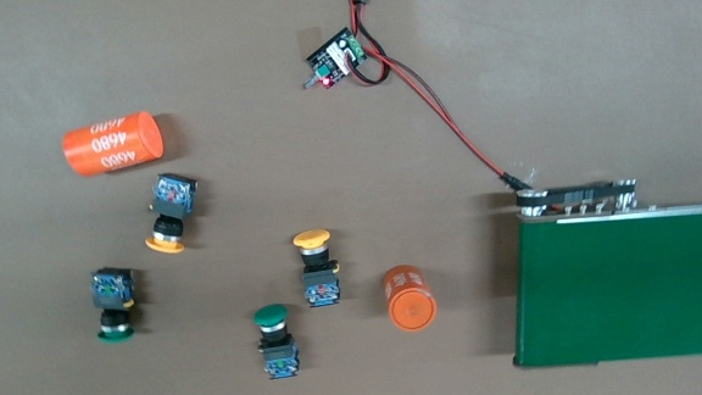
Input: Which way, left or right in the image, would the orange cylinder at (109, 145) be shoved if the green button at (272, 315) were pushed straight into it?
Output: left
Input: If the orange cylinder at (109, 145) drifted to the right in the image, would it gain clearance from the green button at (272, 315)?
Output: no
